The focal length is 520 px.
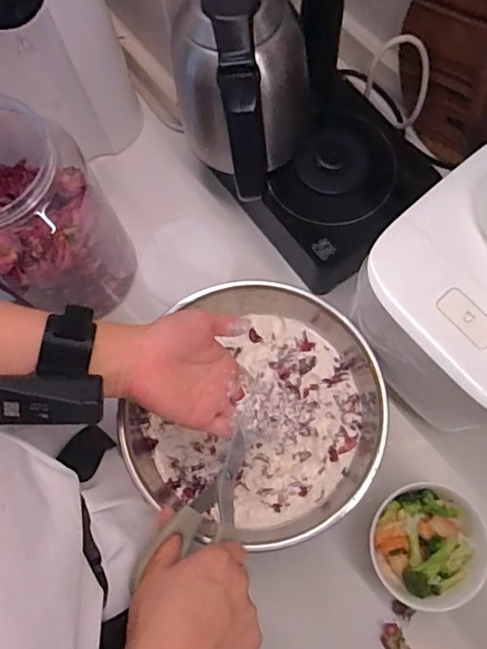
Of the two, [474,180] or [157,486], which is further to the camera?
[157,486]

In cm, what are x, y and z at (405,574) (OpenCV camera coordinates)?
(16.2, 25.0, 50.3)

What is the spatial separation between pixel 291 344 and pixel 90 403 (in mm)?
276

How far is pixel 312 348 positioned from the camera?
571 mm

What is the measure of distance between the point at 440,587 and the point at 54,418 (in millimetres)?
403

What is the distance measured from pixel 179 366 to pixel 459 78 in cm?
46.1

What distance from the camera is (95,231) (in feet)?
1.691

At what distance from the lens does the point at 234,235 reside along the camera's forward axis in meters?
0.646

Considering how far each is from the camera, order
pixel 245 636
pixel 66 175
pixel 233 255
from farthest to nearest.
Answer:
pixel 233 255
pixel 66 175
pixel 245 636

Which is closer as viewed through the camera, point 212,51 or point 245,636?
point 245,636

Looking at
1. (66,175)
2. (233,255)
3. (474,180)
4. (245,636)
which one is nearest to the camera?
(245,636)

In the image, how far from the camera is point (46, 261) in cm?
49.9

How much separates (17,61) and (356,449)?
1.673 feet

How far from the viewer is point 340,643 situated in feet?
1.697

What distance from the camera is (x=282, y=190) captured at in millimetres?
617

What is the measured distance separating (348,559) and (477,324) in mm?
294

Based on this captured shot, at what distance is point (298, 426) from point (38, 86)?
445 mm

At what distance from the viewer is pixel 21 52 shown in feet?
1.664

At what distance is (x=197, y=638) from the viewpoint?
334 mm

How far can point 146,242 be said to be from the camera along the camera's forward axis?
64.9 cm

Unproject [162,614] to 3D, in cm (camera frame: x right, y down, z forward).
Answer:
(-5.3, 19.2, 34.1)

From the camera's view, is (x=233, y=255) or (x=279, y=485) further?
(x=233, y=255)

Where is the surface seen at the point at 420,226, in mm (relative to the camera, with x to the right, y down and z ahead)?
(154, -85, 444)
